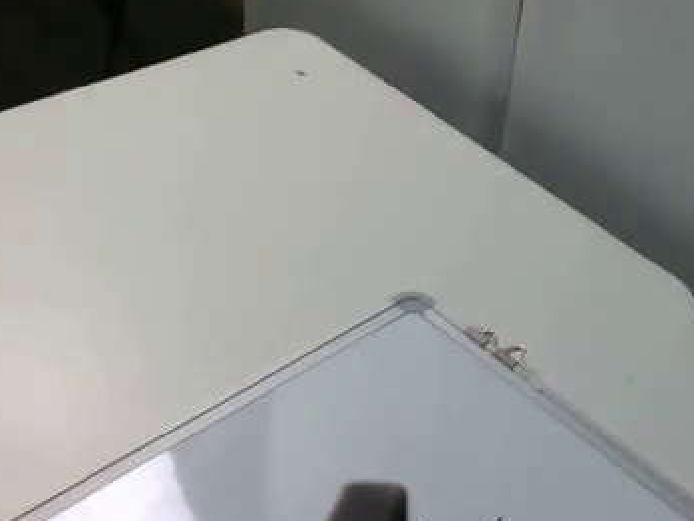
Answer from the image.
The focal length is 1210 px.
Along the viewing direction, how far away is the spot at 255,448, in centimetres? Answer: Approx. 72.8 centimetres.
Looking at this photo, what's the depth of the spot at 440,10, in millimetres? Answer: Approx. 1047 millimetres.
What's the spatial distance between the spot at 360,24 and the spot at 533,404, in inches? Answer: Approx. 19.8 inches.
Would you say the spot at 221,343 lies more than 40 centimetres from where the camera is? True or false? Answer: True.
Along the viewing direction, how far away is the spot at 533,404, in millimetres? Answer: Approx. 767 millimetres.
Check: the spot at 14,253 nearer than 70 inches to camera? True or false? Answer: True.
